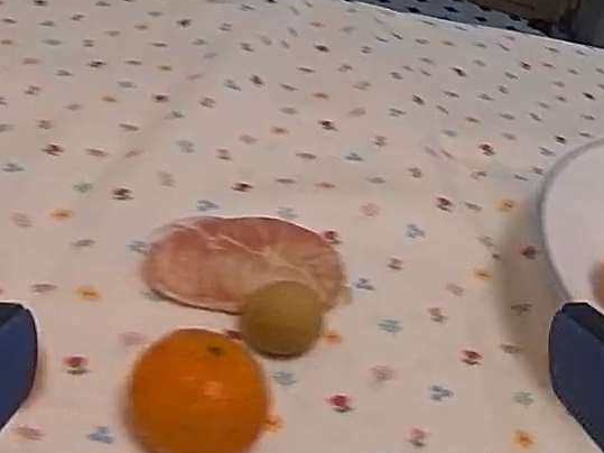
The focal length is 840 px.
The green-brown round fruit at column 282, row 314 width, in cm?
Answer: 2.8 cm
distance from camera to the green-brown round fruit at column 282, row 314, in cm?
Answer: 27.5 cm
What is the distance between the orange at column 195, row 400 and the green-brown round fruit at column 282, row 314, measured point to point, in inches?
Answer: 2.2 in
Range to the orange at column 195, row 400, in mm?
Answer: 227 mm
